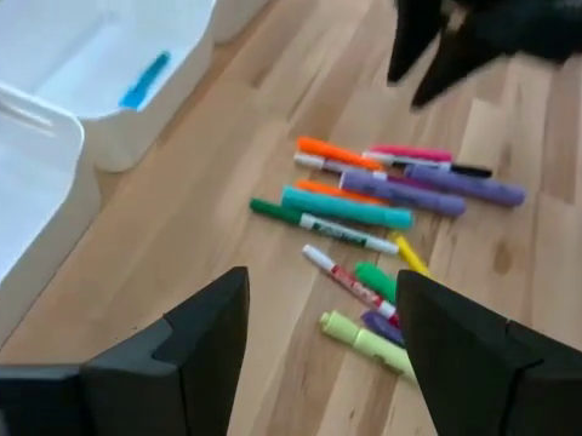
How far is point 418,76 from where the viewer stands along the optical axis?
0.469 meters

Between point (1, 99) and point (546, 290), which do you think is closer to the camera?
point (1, 99)

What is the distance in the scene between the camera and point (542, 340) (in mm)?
67

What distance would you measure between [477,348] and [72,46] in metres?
0.454

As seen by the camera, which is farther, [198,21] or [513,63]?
[513,63]

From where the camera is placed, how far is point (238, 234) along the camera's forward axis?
1.112 ft

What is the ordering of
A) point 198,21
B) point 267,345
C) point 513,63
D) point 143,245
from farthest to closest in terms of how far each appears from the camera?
point 513,63 > point 198,21 > point 143,245 > point 267,345

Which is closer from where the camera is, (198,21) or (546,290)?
(546,290)

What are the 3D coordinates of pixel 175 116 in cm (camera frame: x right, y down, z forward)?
(-11.4, -9.9, 38.7)

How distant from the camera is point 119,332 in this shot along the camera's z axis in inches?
11.34

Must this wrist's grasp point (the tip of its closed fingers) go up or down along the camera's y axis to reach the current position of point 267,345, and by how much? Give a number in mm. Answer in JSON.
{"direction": "down", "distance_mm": 78}

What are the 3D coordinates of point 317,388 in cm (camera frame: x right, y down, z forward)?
(1.9, 12.6, 28.9)

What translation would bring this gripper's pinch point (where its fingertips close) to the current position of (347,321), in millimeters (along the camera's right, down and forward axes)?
(33, 60, 194)

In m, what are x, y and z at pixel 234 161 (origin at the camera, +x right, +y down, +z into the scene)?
(-0.053, -0.053, 0.373)

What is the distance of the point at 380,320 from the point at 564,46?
8.86 inches

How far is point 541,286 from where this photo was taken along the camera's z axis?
1.172 feet

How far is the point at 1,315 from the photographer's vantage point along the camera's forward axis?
10.07 inches

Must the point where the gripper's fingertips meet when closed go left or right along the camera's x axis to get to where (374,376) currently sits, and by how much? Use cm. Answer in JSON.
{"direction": "right", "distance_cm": 5.3}

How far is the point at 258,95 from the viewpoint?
418mm

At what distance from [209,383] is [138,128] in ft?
0.976

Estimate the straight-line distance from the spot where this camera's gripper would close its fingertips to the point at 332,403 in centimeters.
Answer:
21.3

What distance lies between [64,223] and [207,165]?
131mm

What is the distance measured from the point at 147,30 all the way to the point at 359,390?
1.361 ft

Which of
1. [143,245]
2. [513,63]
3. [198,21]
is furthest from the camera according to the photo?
[513,63]

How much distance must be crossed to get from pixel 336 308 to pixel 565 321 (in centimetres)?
21.0

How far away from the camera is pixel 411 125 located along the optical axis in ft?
1.408

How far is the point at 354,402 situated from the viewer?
28.8 cm
